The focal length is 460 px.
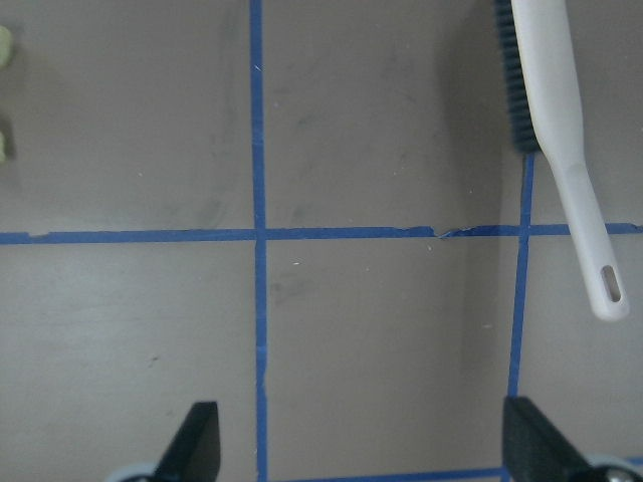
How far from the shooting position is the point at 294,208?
0.403 metres

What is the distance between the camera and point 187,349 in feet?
1.355

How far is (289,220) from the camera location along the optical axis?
40.4 cm

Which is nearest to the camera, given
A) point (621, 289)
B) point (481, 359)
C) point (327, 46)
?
point (621, 289)

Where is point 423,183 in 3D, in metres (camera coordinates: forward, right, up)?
(0.409, 0.084, 0.048)

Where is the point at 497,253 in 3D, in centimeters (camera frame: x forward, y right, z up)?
(42.5, 15.6, -1.4)

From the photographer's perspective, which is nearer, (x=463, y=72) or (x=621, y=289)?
(x=621, y=289)

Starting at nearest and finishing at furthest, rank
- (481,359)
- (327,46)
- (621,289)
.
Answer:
(621,289) → (327,46) → (481,359)

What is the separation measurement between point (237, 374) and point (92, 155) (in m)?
0.225

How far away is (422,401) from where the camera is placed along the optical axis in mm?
440

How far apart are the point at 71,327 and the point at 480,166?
38.4cm

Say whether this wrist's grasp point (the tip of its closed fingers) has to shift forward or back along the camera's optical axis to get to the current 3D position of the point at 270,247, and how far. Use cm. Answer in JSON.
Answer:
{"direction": "forward", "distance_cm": 24.6}

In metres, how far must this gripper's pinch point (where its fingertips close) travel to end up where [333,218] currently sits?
0.259

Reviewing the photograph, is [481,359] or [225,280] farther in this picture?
[481,359]

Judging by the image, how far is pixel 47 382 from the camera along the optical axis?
15.99 inches

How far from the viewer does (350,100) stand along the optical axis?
1.289ft

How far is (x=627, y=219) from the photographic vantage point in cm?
43.0

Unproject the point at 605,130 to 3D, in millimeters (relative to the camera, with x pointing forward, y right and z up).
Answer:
(415, 249, 97)

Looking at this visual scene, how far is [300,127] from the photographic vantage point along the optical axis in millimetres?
393

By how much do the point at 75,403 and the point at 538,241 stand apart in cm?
44.1

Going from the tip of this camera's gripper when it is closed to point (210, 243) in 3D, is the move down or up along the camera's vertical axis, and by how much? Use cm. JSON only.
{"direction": "up", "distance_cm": 5.5}

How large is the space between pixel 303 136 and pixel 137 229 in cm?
16.2

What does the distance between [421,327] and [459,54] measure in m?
0.243

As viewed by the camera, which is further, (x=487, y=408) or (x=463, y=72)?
(x=487, y=408)

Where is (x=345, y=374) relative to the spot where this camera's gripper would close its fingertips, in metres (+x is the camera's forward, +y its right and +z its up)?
(0.270, 0.005, -0.066)

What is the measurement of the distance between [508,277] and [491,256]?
0.088ft

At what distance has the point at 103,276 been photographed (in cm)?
39.7
